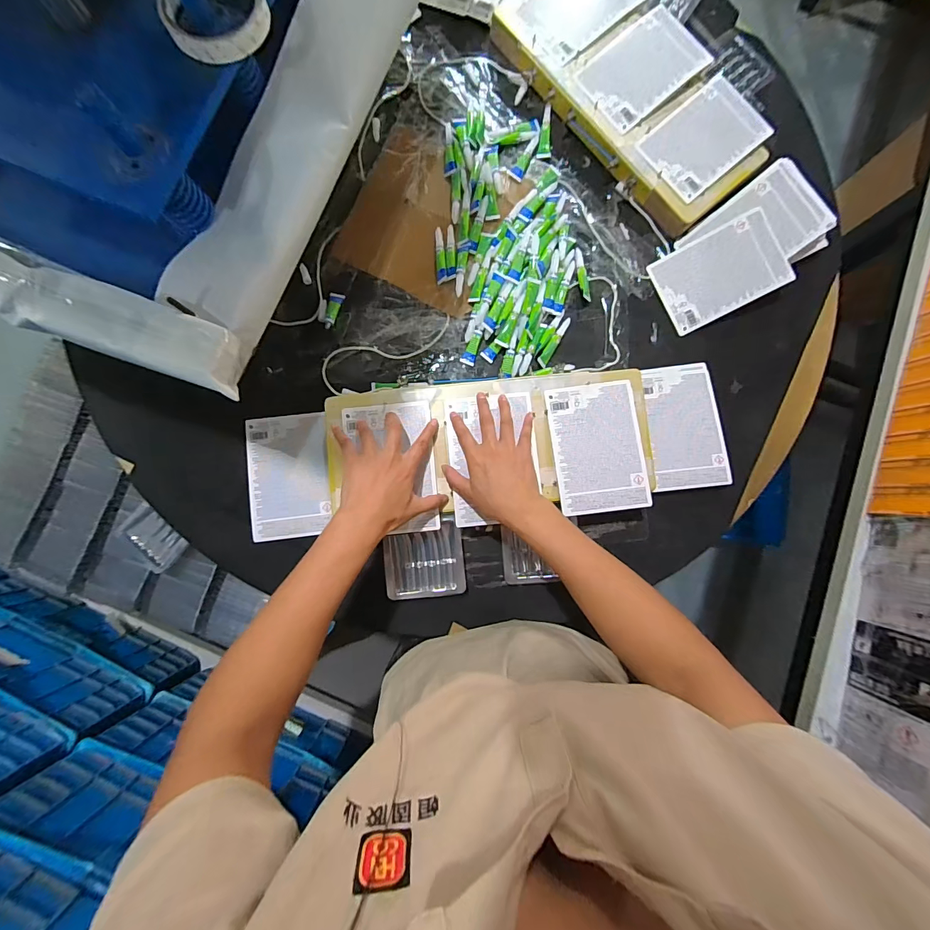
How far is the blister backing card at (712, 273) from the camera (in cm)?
57.7
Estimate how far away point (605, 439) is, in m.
0.52
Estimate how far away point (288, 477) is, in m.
0.55
